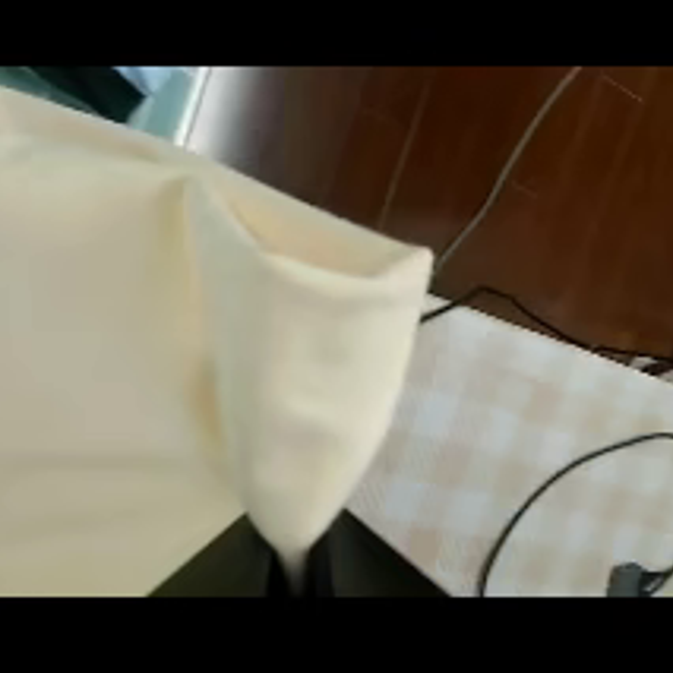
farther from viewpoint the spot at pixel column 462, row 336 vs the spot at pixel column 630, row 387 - the spot at pixel column 630, row 387
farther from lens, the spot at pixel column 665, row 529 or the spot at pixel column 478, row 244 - the spot at pixel column 478, row 244
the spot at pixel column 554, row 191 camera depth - 154.5 cm
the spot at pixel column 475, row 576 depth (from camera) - 61.4 cm
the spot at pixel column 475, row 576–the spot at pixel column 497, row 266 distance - 96.4 cm
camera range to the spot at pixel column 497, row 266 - 149.1 cm
